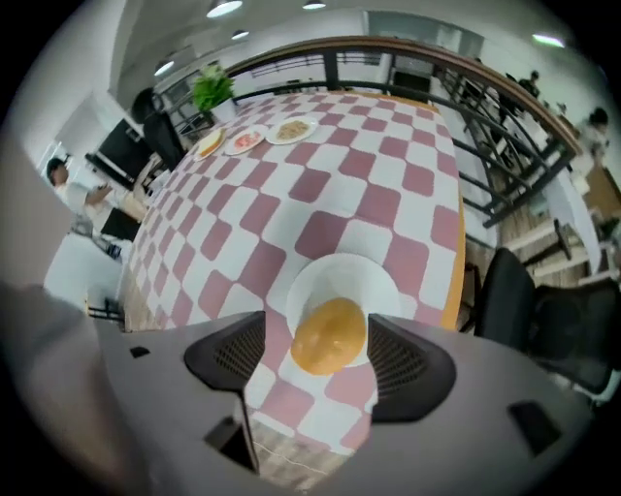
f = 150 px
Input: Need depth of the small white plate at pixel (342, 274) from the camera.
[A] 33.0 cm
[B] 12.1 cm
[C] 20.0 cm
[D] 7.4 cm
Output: C
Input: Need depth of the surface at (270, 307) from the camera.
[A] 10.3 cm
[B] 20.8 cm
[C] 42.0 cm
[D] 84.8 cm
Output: B
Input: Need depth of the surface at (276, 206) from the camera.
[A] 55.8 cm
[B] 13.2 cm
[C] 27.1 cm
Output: C
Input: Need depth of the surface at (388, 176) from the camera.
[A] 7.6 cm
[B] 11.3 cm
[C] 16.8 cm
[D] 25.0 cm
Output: D
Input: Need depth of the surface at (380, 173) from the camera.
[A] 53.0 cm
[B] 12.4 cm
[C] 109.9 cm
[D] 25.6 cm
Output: D
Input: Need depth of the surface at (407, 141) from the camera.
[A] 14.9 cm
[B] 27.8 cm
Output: B
